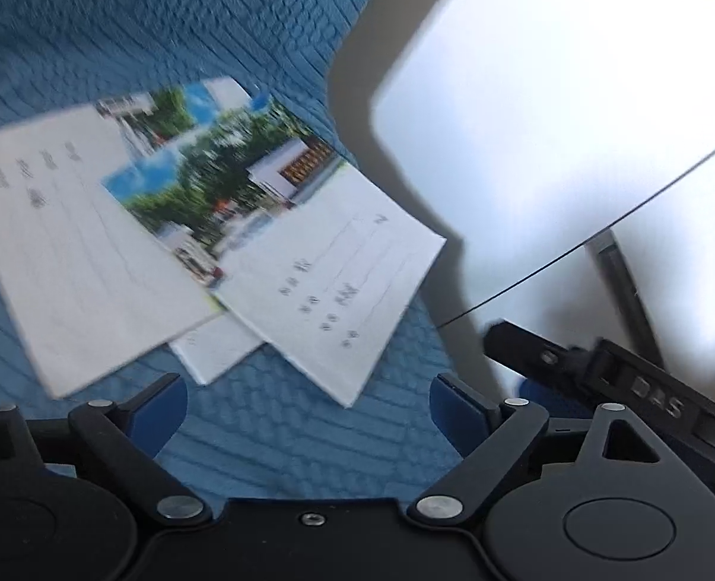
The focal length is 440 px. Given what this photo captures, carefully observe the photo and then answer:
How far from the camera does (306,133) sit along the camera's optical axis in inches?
13.06

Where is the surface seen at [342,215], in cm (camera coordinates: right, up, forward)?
(-1.0, 5.2, 31.0)

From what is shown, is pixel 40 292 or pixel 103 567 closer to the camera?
pixel 103 567

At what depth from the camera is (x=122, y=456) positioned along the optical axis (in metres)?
0.070

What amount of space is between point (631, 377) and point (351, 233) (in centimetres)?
20.8

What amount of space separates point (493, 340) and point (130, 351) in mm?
169

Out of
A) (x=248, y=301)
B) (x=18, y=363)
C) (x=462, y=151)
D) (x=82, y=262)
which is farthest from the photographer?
(x=462, y=151)

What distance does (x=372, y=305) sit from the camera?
0.287 metres

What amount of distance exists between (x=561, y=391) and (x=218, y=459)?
0.511 ft

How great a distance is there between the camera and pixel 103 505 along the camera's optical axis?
5.4 centimetres

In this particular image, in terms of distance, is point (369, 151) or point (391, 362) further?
point (369, 151)

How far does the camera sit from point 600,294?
0.300m

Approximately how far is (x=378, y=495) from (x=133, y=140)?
25.9cm

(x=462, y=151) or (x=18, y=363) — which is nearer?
(x=18, y=363)

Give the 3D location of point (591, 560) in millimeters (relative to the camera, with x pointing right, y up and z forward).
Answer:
(33, -37, 46)

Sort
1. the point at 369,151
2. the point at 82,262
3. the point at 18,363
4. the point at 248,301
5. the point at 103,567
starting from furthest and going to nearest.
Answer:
the point at 369,151 → the point at 248,301 → the point at 82,262 → the point at 18,363 → the point at 103,567

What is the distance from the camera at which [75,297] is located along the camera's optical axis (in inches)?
7.36

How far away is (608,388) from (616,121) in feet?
0.710

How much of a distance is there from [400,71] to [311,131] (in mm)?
146

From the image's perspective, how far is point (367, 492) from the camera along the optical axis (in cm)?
22.8

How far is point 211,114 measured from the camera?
28.9cm

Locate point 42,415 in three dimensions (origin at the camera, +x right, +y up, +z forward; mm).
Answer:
(-138, -58, 155)

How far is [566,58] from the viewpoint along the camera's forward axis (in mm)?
283
